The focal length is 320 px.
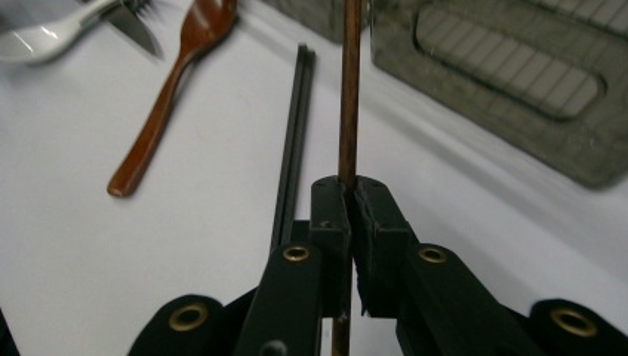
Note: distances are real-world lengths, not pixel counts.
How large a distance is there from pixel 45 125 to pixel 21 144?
0.068 feet

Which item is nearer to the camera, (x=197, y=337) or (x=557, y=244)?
(x=197, y=337)

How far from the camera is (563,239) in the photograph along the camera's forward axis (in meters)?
0.14

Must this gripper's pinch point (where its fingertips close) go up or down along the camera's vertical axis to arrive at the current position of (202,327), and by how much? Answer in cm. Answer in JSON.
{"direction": "down", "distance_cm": 1.9}

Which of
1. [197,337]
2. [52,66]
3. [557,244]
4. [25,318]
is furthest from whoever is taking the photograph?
[52,66]

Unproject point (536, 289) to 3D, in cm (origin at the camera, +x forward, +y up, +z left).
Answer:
(13.8, -4.8, -9.6)

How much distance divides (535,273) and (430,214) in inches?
1.98

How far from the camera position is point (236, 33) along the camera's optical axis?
0.804 ft

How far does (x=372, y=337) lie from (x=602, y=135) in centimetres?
12.8

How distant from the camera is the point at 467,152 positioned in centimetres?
17.0

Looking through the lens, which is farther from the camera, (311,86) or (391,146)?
(311,86)

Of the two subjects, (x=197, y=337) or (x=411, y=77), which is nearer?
(x=197, y=337)

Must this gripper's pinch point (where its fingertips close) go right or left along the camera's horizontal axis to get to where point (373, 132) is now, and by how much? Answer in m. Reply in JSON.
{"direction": "right", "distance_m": 0.026}

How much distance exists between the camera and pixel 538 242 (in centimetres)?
14.6

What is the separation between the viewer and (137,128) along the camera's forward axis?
22.2cm

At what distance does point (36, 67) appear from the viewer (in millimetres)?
272

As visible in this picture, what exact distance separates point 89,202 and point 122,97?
0.08 m

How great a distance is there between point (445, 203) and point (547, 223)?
0.04 meters

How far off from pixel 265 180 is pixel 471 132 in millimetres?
118

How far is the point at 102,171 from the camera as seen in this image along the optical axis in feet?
0.69

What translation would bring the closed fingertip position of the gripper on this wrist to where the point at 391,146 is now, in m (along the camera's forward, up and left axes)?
(0.067, 0.024, -0.035)

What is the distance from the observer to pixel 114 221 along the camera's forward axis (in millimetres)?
193

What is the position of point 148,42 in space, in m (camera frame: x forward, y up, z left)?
(0.254, 0.108, 0.131)

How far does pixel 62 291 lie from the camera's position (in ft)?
0.59

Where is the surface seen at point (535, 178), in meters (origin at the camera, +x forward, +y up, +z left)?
(0.158, 0.000, -0.109)

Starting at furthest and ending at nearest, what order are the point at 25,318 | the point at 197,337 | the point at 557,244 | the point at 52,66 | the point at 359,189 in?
the point at 52,66, the point at 25,318, the point at 557,244, the point at 359,189, the point at 197,337

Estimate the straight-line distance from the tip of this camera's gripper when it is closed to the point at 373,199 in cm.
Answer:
2.8
